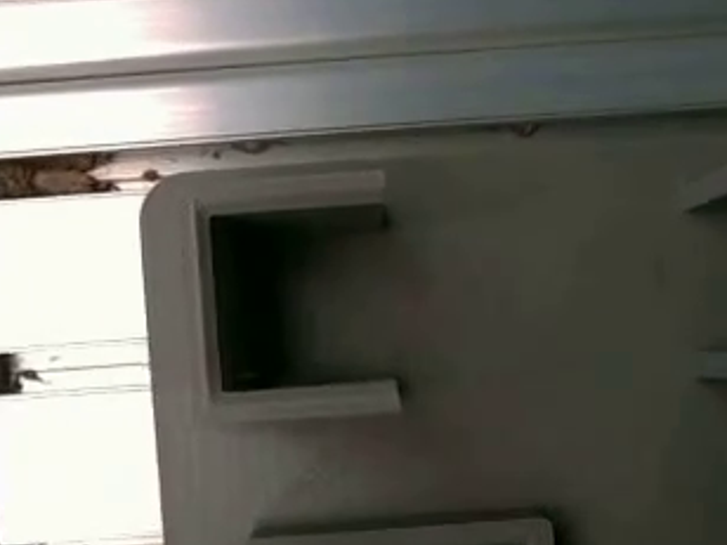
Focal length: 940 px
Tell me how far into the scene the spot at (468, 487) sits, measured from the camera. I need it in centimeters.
around 18.3cm

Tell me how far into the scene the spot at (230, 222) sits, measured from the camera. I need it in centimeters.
around 15.7cm

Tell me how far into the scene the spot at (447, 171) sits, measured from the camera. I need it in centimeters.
around 18.9cm

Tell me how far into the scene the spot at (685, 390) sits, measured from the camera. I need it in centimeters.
around 18.5cm

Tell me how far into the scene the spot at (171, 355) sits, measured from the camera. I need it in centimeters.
around 18.6cm

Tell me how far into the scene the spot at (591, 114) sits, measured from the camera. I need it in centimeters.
around 19.5cm

